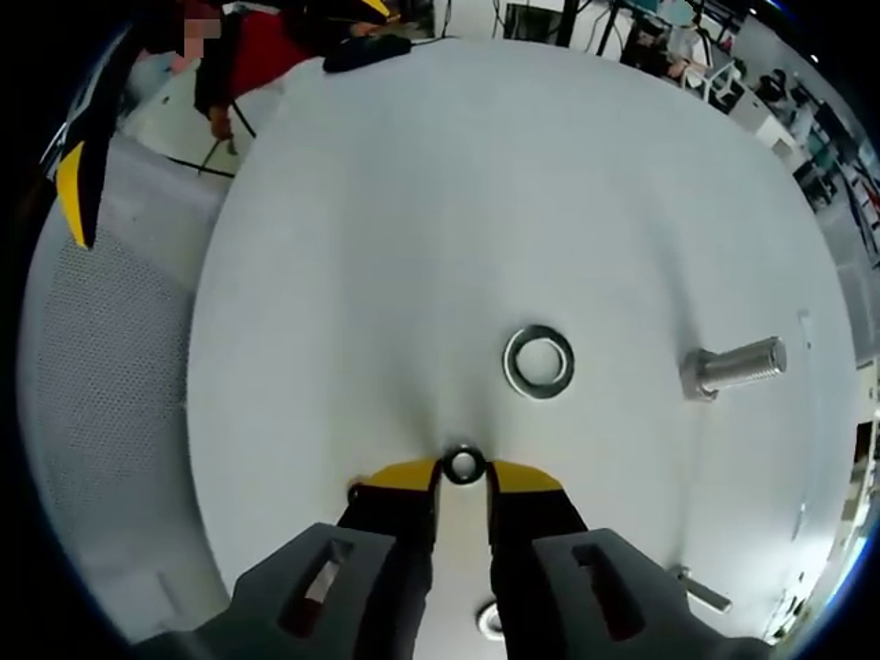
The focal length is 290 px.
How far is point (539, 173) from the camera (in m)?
0.158
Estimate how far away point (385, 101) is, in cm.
18.4
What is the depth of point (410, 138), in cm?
16.8
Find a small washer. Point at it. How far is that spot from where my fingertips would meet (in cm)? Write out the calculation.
Where the fingertips would meet: pixel (459, 469), depth ≈ 12.5 cm
Small washer: pixel (532, 333), depth ≈ 13.1 cm
Ahead = object depth − fingertip depth = 13.1 − 12.5 = 0.6 cm
Right of the fingertips ≈ 3.4 cm
Down from the fingertips ≈ -6.3 cm
Total distance = √(ahead² + right² + down²) = √(0.6² + 3.4² + (-6.3)²) = 7.2 cm
